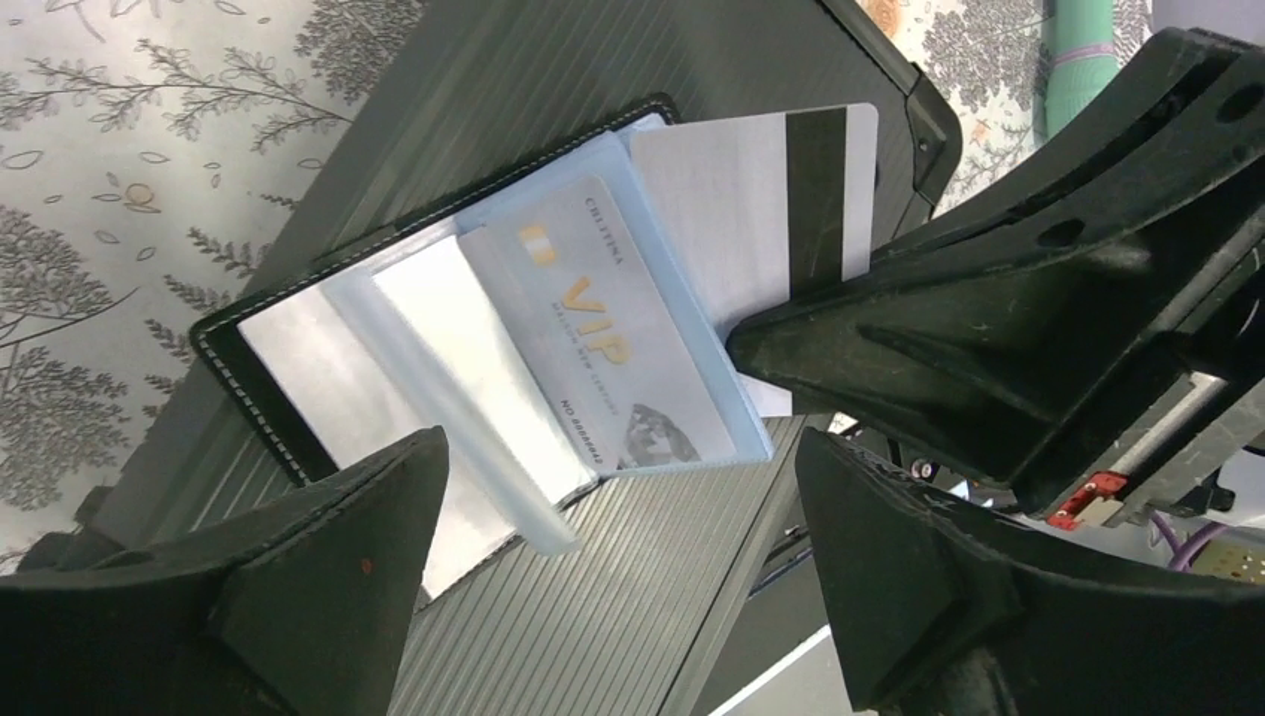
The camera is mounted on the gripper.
When the mint-green tube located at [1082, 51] is spotted after the pale credit card located at [555, 257] during a straight side-to-side glance across the photo, toward which side, left or right, is the glance moving?
=> right
If this photo were rotated a quarter turn anticlockwise, which part would the mint-green tube end up in, bottom or top?
=> top
